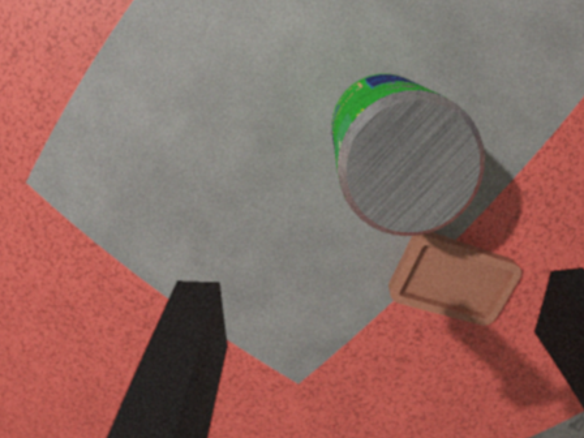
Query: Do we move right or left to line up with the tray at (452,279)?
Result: right
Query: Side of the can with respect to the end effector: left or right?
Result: right
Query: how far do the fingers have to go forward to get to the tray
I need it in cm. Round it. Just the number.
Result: 20
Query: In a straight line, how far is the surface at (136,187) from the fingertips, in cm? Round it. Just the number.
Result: 27
